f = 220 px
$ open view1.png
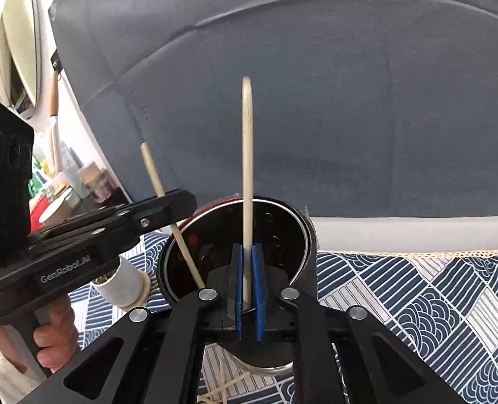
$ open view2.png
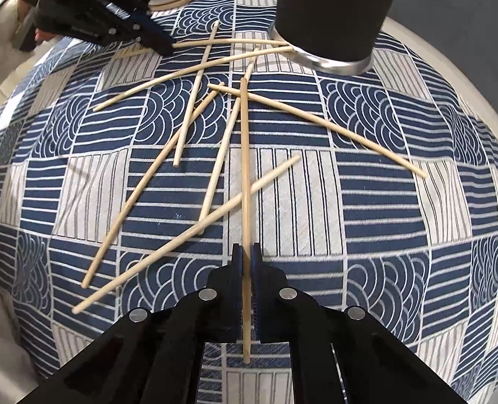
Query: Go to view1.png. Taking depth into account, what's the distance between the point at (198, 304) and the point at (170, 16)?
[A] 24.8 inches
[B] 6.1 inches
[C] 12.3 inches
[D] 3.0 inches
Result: [C] 12.3 inches
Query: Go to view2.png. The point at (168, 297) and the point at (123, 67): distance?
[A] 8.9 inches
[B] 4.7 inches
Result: [A] 8.9 inches
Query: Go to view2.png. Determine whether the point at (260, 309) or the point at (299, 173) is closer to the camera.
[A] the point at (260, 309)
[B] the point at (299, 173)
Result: [A] the point at (260, 309)
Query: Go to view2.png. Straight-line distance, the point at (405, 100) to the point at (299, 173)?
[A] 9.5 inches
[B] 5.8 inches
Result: [B] 5.8 inches
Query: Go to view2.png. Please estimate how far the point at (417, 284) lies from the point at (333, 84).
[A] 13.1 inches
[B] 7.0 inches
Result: [B] 7.0 inches
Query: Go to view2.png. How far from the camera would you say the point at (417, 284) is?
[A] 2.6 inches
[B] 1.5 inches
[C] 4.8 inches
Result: [C] 4.8 inches
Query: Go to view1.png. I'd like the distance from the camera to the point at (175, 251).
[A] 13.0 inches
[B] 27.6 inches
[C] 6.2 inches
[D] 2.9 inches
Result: [C] 6.2 inches
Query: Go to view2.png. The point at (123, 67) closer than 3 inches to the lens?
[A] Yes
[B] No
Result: [B] No
